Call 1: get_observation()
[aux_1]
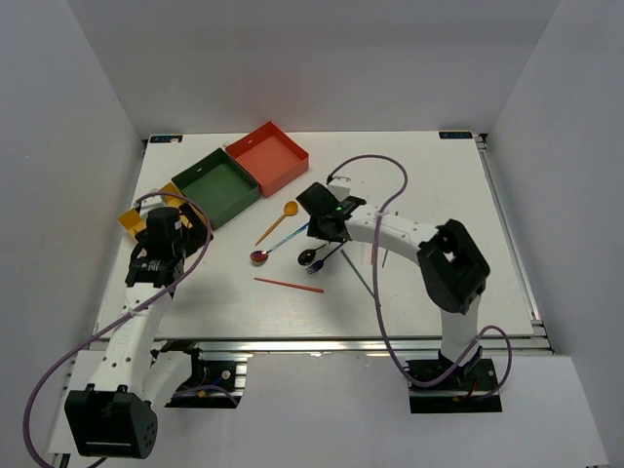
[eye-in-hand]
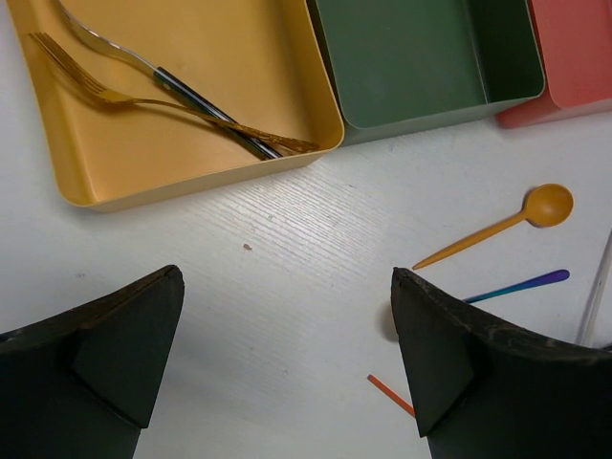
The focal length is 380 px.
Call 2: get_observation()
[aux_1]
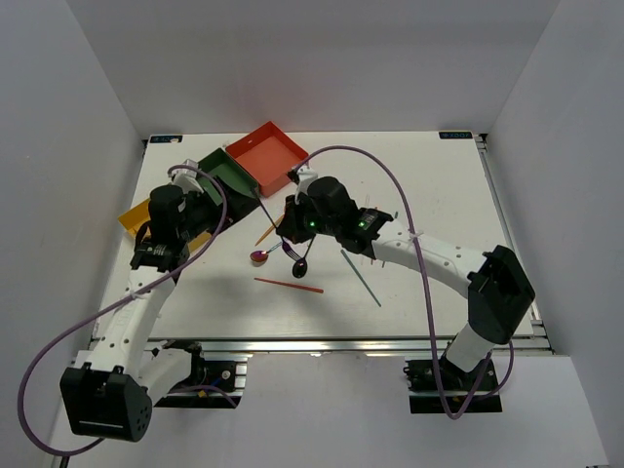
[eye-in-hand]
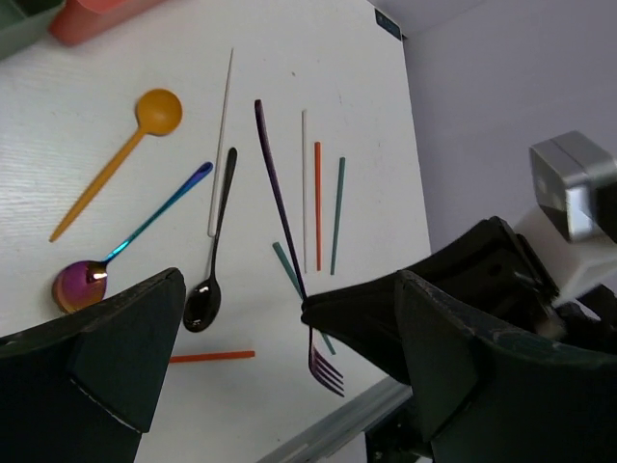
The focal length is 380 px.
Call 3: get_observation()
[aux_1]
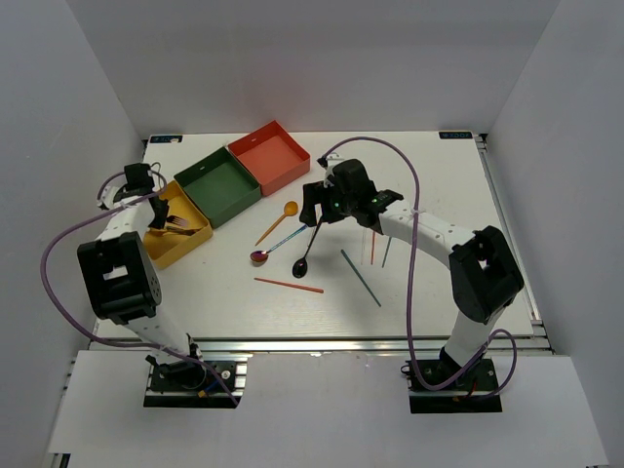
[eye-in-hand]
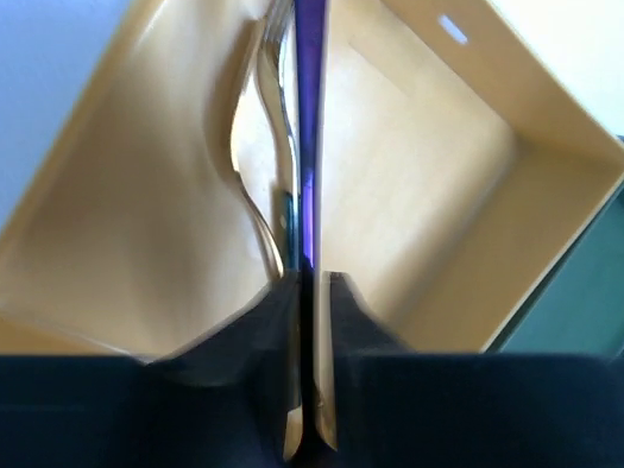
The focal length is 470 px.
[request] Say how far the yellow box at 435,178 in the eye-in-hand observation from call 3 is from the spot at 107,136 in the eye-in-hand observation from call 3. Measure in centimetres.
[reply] Approximately 14.5 cm.
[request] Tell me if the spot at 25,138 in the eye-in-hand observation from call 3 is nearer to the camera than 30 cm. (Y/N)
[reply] Y
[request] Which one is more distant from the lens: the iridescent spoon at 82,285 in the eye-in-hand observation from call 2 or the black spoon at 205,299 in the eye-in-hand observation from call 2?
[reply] the black spoon
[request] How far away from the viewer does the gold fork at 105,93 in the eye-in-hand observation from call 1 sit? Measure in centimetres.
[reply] Around 26.9 cm.
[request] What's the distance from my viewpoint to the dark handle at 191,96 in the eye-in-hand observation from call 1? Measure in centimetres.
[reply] It's 27.8 cm away.
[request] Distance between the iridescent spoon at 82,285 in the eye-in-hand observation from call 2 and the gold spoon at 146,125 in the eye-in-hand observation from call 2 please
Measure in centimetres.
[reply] Roughly 16.1 cm.
